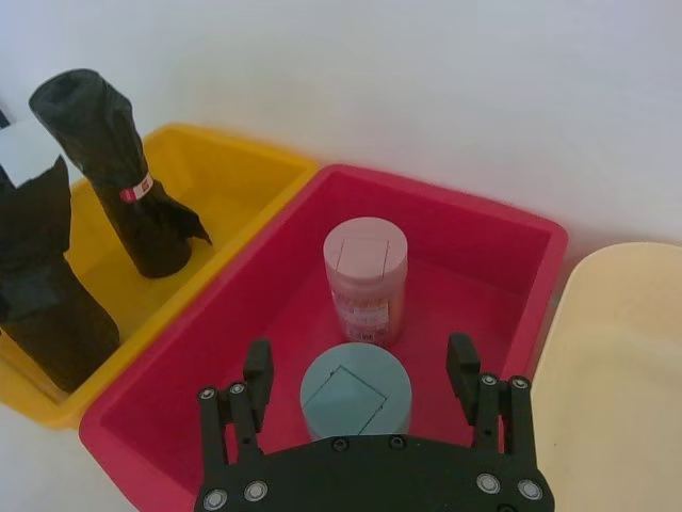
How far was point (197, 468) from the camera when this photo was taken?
247 millimetres

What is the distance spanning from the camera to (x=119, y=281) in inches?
13.75

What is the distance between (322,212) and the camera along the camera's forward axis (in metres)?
0.327

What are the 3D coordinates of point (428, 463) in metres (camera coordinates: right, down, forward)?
(0.021, 0.050, 0.101)

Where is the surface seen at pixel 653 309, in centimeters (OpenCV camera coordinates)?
(19.5, 3.4, 26.0)

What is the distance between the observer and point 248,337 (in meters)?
0.290

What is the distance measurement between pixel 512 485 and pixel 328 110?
0.945ft

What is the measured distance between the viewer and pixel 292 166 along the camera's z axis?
339 mm

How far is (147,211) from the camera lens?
1.003 feet

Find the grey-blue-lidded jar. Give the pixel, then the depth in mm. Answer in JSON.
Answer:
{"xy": [354, 398], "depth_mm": 183}

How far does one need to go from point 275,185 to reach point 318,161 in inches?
1.66

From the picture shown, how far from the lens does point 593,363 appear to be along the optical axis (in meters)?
0.269

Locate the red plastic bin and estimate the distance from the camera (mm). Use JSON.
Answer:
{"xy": [469, 309], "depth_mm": 304}

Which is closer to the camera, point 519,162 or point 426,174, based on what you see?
point 519,162

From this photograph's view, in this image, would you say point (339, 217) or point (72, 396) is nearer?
point (72, 396)

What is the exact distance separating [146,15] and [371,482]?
0.413m

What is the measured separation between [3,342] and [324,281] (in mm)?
219

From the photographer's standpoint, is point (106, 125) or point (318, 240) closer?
point (106, 125)

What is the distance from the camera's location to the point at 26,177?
1.537 feet
